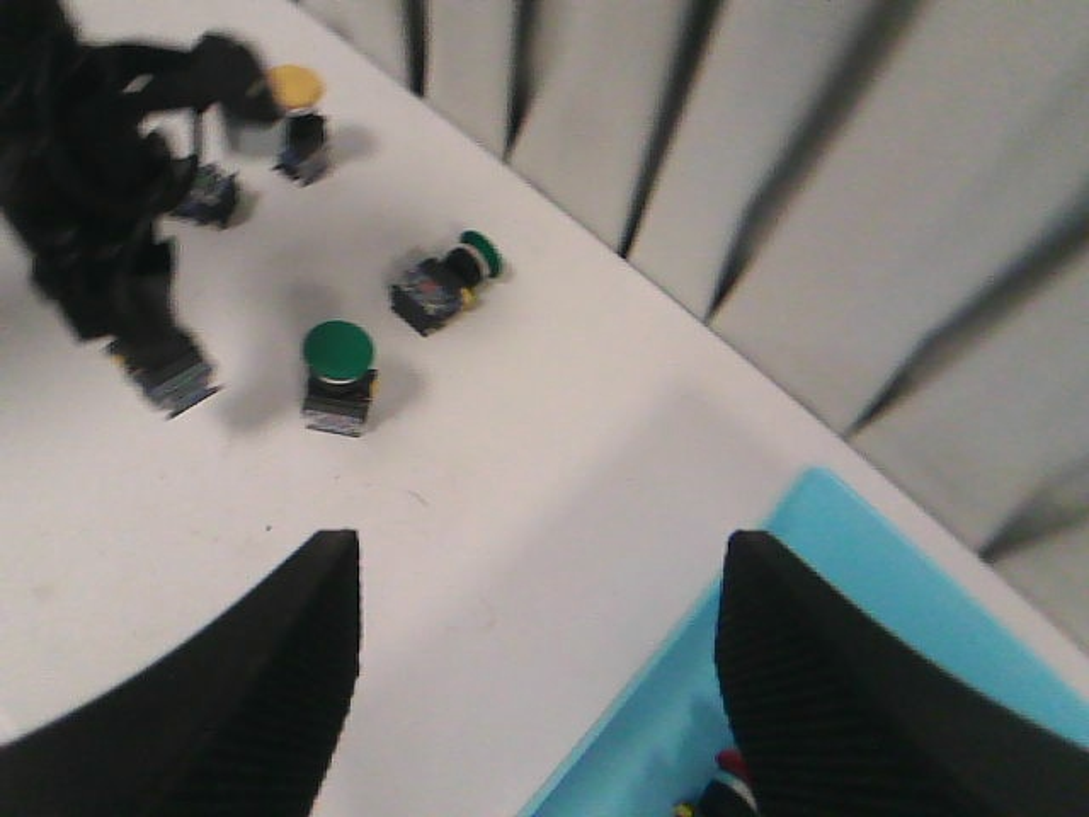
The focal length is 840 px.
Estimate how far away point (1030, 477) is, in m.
0.509
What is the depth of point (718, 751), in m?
0.460
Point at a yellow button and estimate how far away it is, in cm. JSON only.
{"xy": [296, 85], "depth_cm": 55.5}
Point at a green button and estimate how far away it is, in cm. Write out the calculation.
Position in the image: (337, 349)
Endpoints: (303, 351), (373, 351)
Size in the image = 373 - 303 = 70 px
Real size ≈ 3.7 cm
Distance = focal length · real size / size in the image = 840 · 3.7 / 70 = 44.4 cm
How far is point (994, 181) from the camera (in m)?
0.401
